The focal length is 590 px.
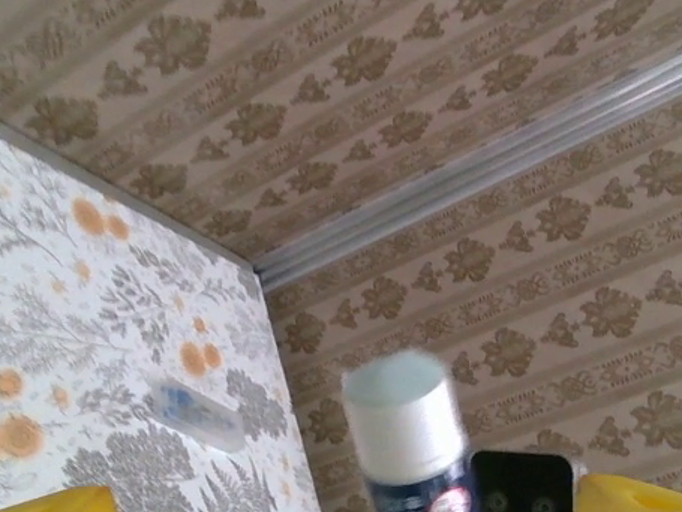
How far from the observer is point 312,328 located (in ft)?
2.94

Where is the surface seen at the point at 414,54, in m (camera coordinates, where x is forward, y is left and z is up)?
(0.643, -0.079, 0.216)

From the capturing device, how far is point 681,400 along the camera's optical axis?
674mm

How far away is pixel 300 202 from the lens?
825 millimetres

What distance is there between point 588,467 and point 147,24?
67.4 centimetres

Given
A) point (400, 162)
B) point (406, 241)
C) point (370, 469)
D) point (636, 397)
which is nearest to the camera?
point (370, 469)

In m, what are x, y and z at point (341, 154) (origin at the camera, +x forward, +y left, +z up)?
(0.760, 0.000, 0.129)

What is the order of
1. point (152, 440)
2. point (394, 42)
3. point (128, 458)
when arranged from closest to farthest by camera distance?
point (128, 458) → point (152, 440) → point (394, 42)

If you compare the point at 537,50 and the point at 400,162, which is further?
the point at 400,162

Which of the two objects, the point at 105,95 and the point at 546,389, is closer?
the point at 105,95

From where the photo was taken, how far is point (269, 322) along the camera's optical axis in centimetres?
84.2

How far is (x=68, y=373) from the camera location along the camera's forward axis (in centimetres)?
45.5

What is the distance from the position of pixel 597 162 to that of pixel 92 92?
63.2 cm

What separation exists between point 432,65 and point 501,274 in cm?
30.1

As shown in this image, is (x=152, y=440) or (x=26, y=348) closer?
(x=26, y=348)

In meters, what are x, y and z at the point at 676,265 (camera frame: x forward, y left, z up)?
(0.724, -0.414, -0.013)

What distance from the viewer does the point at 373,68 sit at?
643 millimetres

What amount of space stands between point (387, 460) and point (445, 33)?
1.933 feet

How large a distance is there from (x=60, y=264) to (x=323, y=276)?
1.531 feet

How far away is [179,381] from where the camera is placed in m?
0.58

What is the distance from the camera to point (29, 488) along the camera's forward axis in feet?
1.24

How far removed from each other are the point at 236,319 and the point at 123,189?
0.21m

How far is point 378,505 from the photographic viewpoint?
12.6 centimetres
